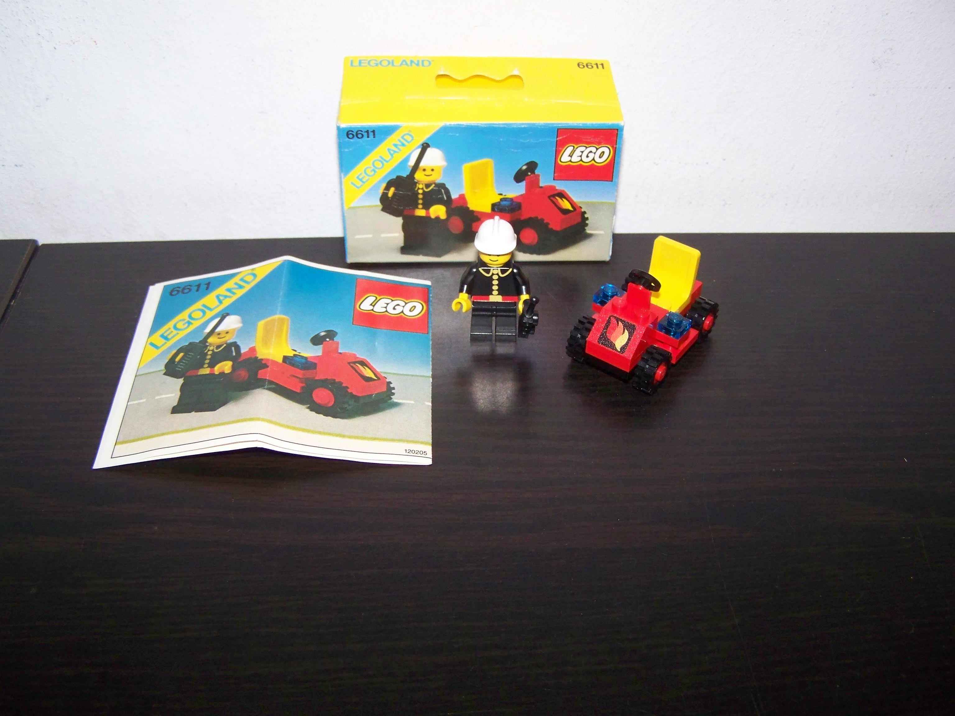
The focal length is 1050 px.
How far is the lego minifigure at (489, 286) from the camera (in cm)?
34.4
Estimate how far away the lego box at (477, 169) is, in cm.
38.5
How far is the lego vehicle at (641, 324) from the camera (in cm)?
34.4
